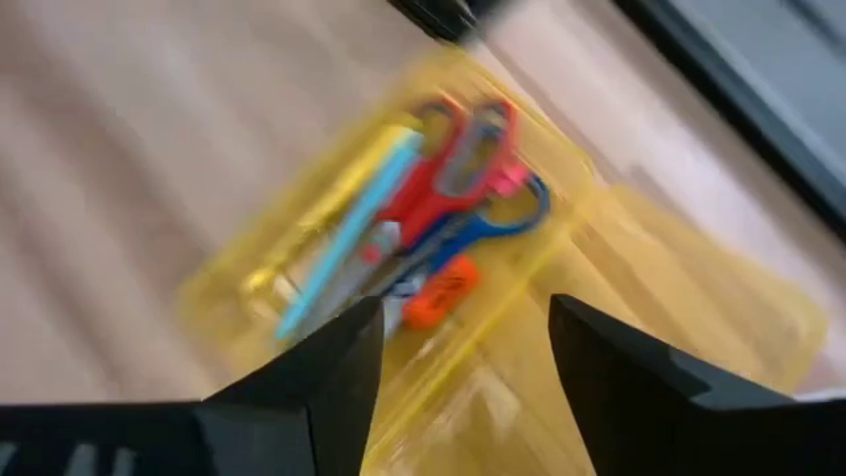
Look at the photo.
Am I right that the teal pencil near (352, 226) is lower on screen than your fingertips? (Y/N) N
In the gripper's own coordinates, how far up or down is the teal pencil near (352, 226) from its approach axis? Down by 2.6 centimetres
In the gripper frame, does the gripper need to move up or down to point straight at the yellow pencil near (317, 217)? Down
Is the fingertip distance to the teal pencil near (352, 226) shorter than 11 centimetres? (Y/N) N
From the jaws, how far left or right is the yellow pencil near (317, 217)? Left by 7.8 centimetres
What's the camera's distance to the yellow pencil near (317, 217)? About 25.5 centimetres
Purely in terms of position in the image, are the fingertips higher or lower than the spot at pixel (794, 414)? Higher
